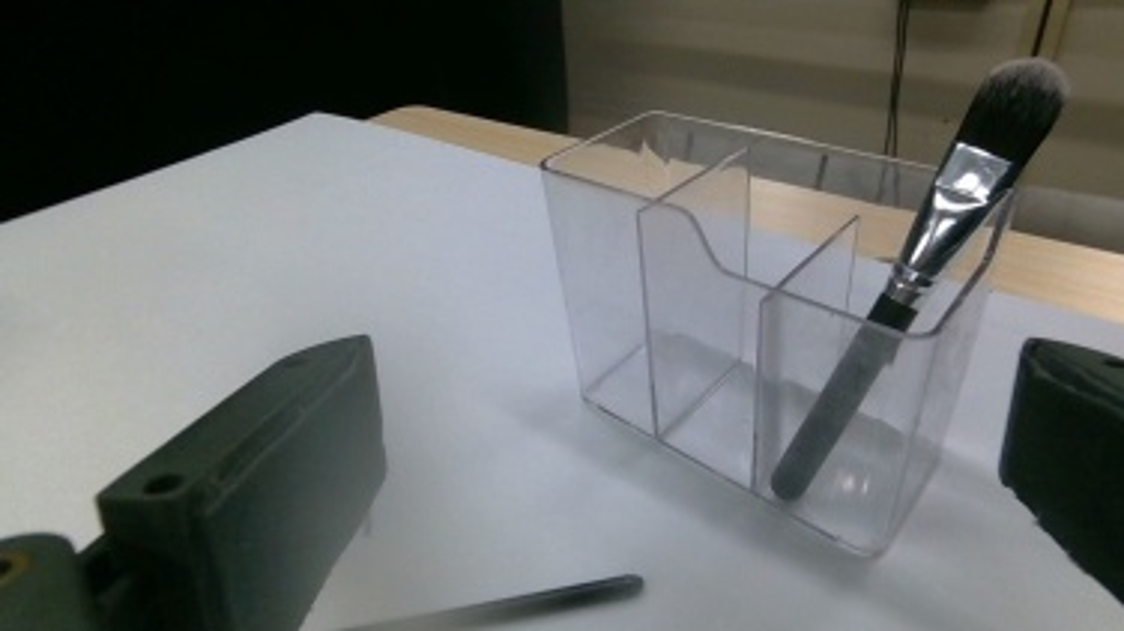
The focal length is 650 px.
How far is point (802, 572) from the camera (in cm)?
19.3
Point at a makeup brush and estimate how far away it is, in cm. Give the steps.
Location: (1017, 100)
Edges: (771, 473), (1046, 60)
Apparent size = sqrt((1046 - 771)^2 + (473 - 60)^2) = 496 px
Real size ≈ 13.4 cm
Distance = focal length * real size / apparent size = 650 * 13.4 / 496 = 17.6 cm
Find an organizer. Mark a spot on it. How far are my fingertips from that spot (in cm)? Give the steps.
Where the fingertips would meet: at (684, 353), depth ≈ 11.2 cm
Organizer: at (727, 225), depth ≈ 22.6 cm
Ahead = object depth - fingertip depth = 22.6 - 11.2 = 11.4 cm
Right of the fingertips ≈ 2.4 cm
Down from the fingertips ≈ -3.8 cm
Distance = sqrt(ahead^2 + right^2 + down^2) = sqrt(11.4^2 + 2.4^2 + (-3.8)^2) = 12.3 cm
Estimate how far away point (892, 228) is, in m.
0.200
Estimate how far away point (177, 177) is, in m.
0.506
